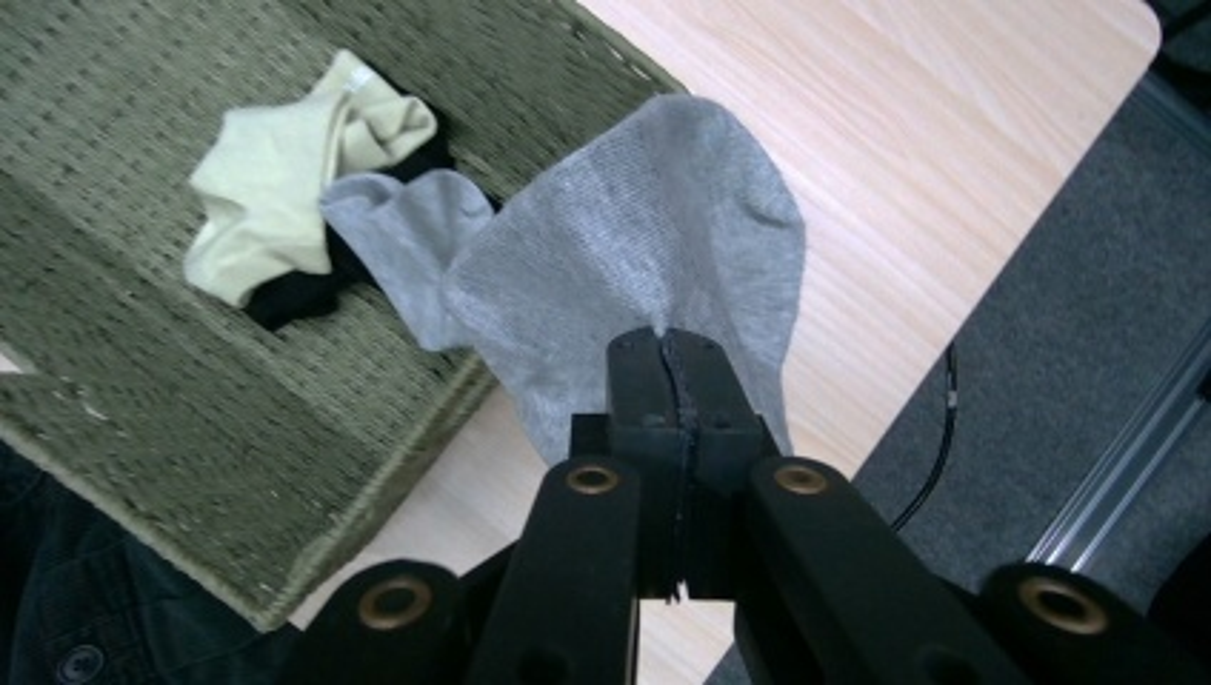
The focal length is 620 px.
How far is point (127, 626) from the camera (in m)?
0.35
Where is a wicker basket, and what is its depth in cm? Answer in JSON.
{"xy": [247, 438], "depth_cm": 33.8}
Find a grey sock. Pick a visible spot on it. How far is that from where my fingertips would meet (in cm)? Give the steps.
Where the fingertips would meet: pixel (653, 378), depth ≈ 11.2 cm
Grey sock: pixel (406, 224), depth ≈ 28.1 cm
Forward = object depth - fingertip depth = 28.1 - 11.2 = 16.9 cm
Right of the fingertips ≈ -9.8 cm
Down from the fingertips ≈ -6.0 cm
Distance = sqrt(forward^2 + right^2 + down^2) = sqrt(16.9^2 + (-9.8)^2 + (-6.0)^2) = 20.4 cm
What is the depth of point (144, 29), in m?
0.35
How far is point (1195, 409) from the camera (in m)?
1.05
